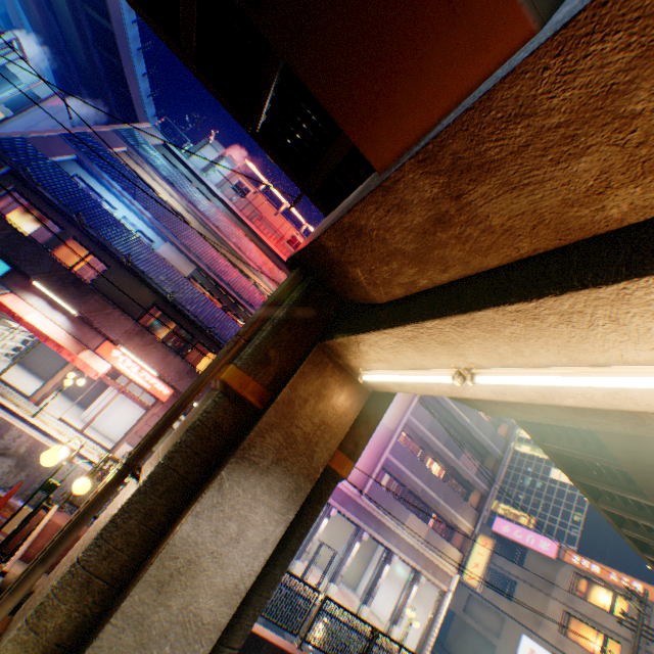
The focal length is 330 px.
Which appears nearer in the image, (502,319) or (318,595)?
(502,319)

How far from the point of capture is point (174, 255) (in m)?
19.9

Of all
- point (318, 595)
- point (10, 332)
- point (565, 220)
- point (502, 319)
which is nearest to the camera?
point (565, 220)

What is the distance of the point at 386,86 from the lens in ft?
11.5

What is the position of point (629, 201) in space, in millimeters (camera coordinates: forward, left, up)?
(2334, -2163, 893)

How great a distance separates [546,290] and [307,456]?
4.64 m

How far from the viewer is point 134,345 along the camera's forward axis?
1566 centimetres

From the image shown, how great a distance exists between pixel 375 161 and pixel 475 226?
1808 millimetres

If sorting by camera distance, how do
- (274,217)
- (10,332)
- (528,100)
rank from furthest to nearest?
(274,217) > (10,332) > (528,100)

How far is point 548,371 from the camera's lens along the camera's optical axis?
316 centimetres

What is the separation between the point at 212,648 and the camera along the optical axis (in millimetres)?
5133

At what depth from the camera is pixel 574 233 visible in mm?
2713

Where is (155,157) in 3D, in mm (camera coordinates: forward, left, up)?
(21688, 11352, 11217)

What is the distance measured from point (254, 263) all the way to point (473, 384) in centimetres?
2121

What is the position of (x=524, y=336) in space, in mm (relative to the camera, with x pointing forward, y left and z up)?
(3049, -1844, -91)

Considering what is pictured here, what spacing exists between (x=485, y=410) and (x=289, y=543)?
4257 millimetres

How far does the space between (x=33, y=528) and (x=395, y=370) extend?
746 centimetres

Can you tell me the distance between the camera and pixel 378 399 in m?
7.06

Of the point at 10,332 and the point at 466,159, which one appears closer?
the point at 466,159

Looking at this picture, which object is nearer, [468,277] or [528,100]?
[528,100]

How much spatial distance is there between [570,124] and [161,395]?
18.4 m

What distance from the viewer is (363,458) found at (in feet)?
70.3

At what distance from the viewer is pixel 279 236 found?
27594 millimetres
